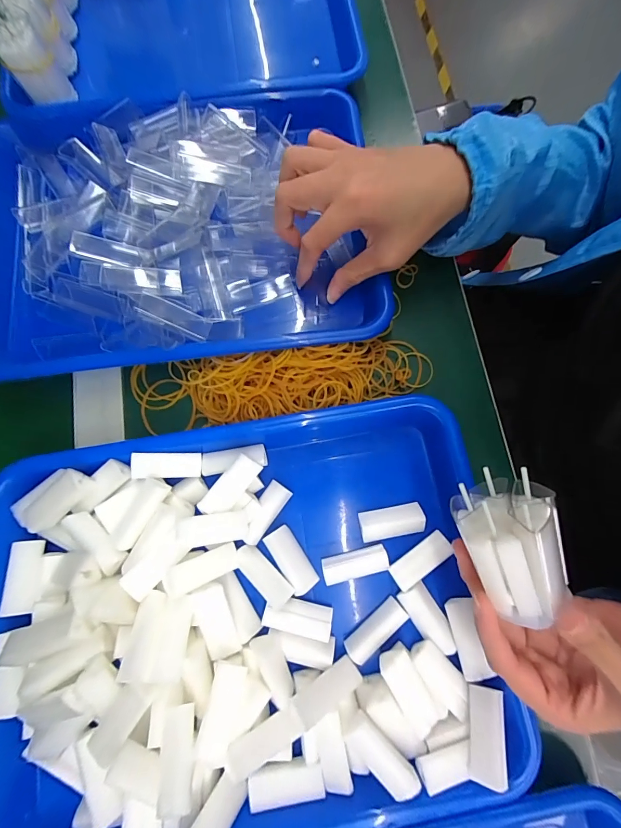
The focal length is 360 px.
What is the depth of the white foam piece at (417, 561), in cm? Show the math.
Endpoints: (395, 581), (447, 539)
True size ≈ 4.7 cm
Size in pixels = √((447 - 395)² + (581 - 539)²) = 67 px
Distance = focal length · true size / size in pixels = 360 · 4.7 / 67 = 25.3 cm
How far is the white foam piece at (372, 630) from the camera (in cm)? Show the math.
Endpoints: (349, 657), (400, 605)
True size ≈ 5.0 cm
Size in pixels = √((400 - 349)² + (657 - 605)²) = 73 px
Distance = focal length · true size / size in pixels = 360 · 5.0 / 73 = 24.7 cm
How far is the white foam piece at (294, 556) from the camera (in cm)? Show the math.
Endpoints: (273, 531), (309, 590)
True size ≈ 4.9 cm
Size in pixels = √((309 - 273)² + (590 - 531)²) = 69 px
Distance = focal length · true size / size in pixels = 360 · 4.9 / 69 = 25.6 cm
